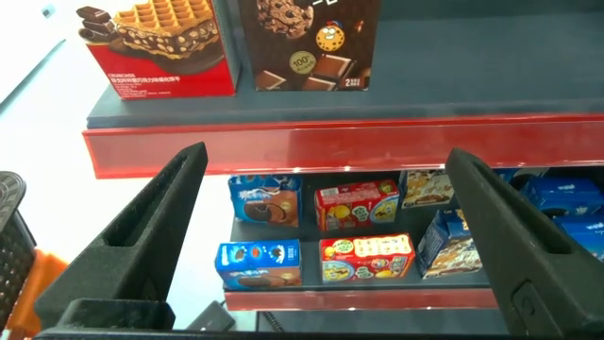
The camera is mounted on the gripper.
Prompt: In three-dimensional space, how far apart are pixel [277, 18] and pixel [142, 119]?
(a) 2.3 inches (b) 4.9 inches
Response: (b)

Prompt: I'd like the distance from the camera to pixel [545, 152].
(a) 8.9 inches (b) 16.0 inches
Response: (a)

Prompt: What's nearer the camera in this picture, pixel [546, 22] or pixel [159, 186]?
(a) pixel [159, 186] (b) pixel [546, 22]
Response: (a)

